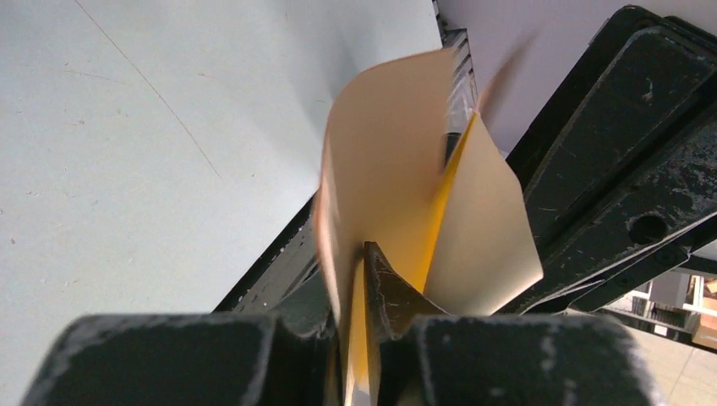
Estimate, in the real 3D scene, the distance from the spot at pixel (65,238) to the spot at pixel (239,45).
20.7 cm

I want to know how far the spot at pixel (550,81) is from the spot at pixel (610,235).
60.9 cm

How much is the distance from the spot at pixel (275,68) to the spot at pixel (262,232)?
16.6 cm

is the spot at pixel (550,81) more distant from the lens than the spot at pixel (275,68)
yes

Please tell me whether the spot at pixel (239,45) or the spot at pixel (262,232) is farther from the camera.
the spot at pixel (262,232)

